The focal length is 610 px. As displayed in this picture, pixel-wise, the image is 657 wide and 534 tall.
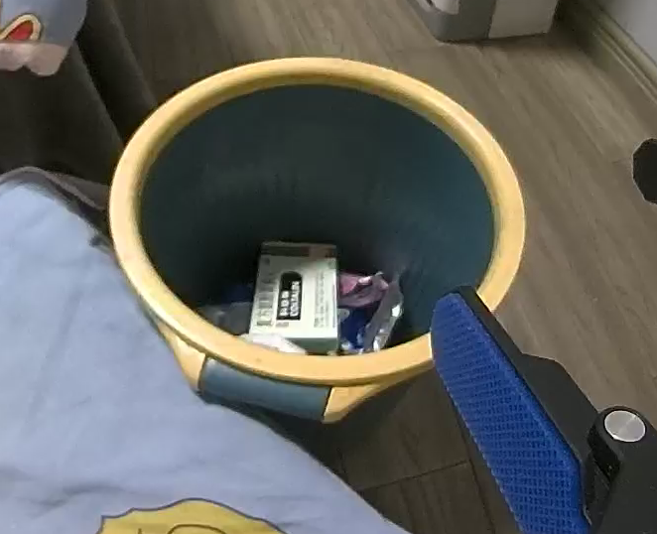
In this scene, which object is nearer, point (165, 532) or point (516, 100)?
point (165, 532)

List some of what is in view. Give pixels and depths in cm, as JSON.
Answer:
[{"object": "trash bin", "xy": [315, 230], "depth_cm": 57.7}]

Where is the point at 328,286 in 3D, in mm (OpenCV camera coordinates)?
(1, 17, 542)

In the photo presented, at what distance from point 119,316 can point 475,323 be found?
276 millimetres

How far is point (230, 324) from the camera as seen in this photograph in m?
0.489

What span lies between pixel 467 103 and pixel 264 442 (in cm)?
67.0

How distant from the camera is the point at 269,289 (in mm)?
532

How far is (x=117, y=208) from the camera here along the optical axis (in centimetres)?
35.3

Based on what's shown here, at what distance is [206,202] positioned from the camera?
1.558ft

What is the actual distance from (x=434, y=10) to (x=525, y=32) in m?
0.177

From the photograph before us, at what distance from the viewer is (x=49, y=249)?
1.184ft

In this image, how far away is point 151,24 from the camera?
35.73 inches

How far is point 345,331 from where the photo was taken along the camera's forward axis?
1.768 ft

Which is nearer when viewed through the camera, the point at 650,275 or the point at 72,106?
the point at 72,106

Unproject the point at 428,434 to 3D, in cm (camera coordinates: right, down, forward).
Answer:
(10.0, 16.3, 57.4)

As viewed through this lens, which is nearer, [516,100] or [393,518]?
[393,518]

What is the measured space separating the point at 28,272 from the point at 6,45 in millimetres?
146

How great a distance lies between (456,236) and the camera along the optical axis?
1.525ft
